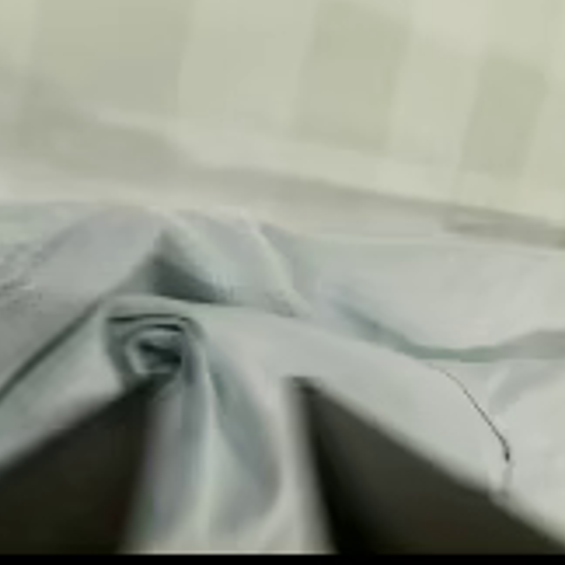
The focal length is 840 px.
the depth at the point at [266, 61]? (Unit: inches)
The depth is 8.6 in.

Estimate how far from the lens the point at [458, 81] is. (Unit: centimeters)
Roughly 27.3 cm.

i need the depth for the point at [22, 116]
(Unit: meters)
Approximately 0.182 m.

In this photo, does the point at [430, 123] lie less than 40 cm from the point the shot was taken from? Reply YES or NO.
YES

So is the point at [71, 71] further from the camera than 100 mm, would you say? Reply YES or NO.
YES

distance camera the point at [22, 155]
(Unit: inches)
Roughly 7.3 in.

